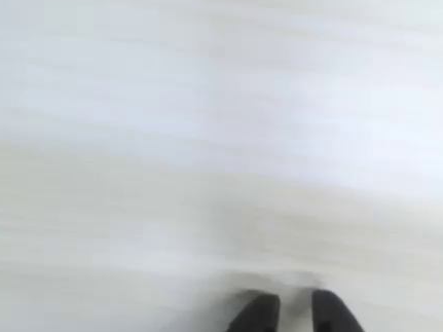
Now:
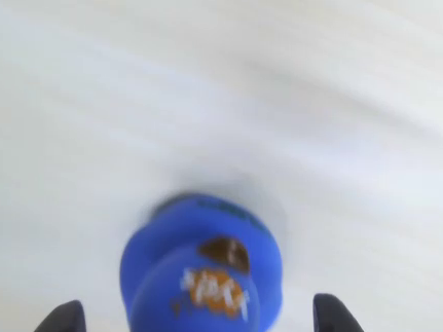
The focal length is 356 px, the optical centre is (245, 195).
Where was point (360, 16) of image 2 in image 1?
out of view
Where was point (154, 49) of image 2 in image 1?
out of view
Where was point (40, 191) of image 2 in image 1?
out of view
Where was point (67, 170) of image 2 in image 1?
out of view
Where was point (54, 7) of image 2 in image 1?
out of view
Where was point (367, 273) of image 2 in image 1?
out of view
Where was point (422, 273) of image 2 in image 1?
out of view
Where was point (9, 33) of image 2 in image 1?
out of view
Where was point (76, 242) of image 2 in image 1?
out of view
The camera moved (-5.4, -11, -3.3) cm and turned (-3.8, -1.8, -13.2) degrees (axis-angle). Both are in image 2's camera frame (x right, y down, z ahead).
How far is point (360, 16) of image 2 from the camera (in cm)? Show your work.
In image 1: out of view, so can't triangulate
Estimated depth ≈ 13.8 cm
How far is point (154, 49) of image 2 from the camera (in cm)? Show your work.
In image 1: out of view, so can't triangulate
Estimated depth ≈ 14.1 cm
